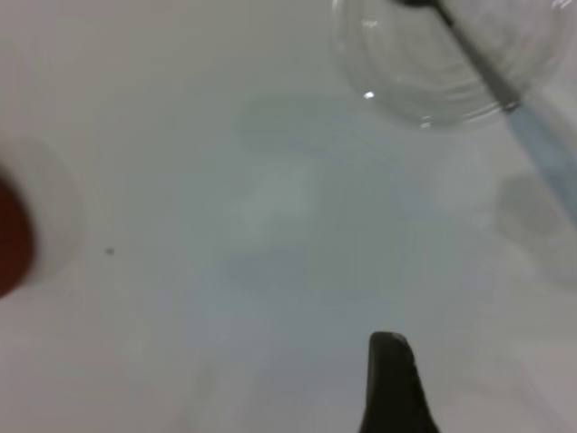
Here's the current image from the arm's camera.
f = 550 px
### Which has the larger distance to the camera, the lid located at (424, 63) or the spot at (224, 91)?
spot at (224, 91)

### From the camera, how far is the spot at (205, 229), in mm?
297

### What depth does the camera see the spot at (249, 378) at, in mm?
310

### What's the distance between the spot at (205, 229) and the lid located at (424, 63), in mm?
141

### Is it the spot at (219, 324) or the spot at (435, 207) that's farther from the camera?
spot at (219, 324)

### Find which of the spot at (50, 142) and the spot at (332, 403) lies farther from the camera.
spot at (50, 142)

